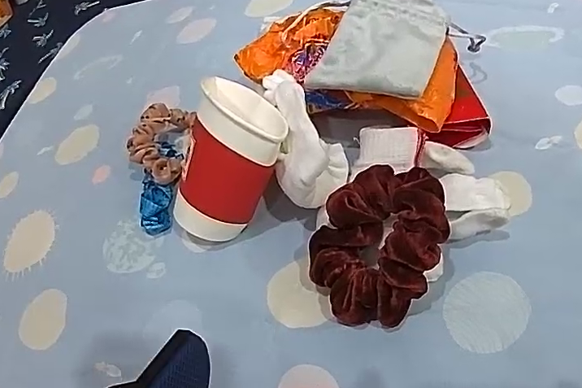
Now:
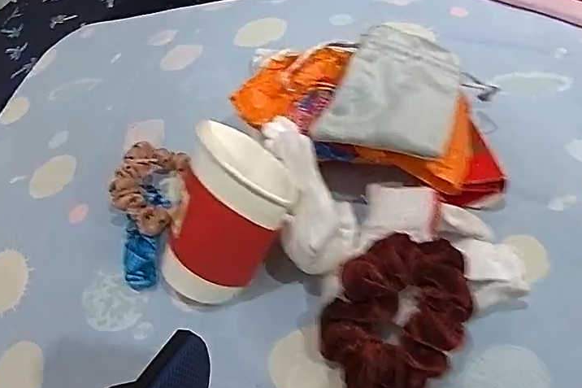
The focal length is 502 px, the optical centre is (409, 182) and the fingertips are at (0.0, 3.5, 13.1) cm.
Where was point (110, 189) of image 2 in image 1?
[128, 145]
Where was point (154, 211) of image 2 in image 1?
[166, 163]
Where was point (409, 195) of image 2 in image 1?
[396, 135]
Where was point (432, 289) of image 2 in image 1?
[407, 211]
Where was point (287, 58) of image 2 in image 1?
[286, 21]
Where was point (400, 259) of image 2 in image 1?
[382, 188]
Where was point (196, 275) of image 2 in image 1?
[203, 214]
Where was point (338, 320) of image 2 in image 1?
[326, 246]
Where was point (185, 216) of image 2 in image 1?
[191, 159]
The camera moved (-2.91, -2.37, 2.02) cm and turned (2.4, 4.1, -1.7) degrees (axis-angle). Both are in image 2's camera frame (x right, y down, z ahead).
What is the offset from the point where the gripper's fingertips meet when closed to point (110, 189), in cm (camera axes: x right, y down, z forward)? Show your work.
Match in image 1: (128, 145)
Lens distortion: too large to triangulate
Depth ≈ 28.2 cm
Right of the camera ≈ -19.2 cm
Down from the camera ≈ 0.4 cm
Offset = (right, down, depth) - fingertips = (-19.2, 0.4, 28.2) - (0.0, 3.5, 13.1) = (-19.2, -3.1, 15.1) cm
Between the fingers? no
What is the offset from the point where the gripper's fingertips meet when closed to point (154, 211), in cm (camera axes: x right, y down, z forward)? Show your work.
Match in image 1: (166, 163)
Lens distortion: too large to triangulate
Depth ≈ 28.3 cm
Right of the camera ≈ -15.9 cm
Down from the camera ≈ 1.8 cm
Offset = (right, down, depth) - fingertips = (-15.9, 1.8, 28.3) - (0.0, 3.5, 13.1) = (-15.9, -1.7, 15.2) cm
Between the fingers? no
